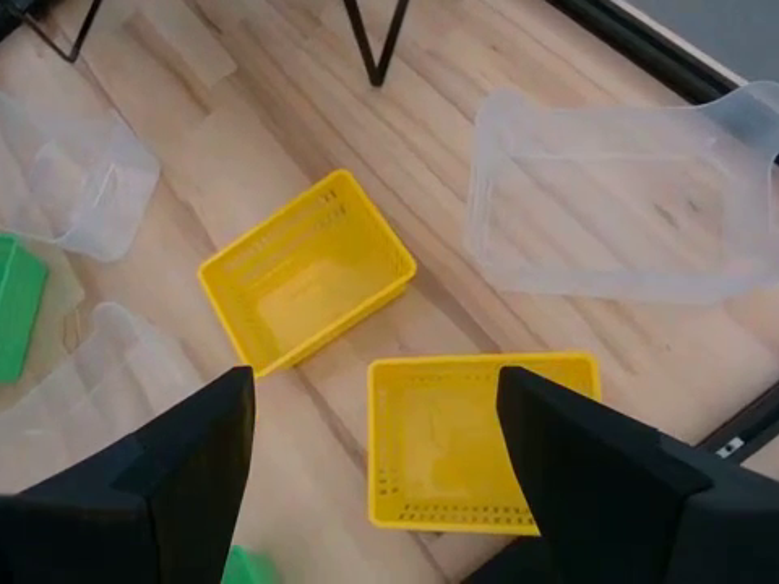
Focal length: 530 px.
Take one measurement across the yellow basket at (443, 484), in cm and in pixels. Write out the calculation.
Real size: about 11.4 cm
Edges: (484, 356), (484, 531)
Size in the image = 531 - 356 = 175 px
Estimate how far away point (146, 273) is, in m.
0.528
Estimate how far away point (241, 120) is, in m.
0.546
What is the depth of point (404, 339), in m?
0.437
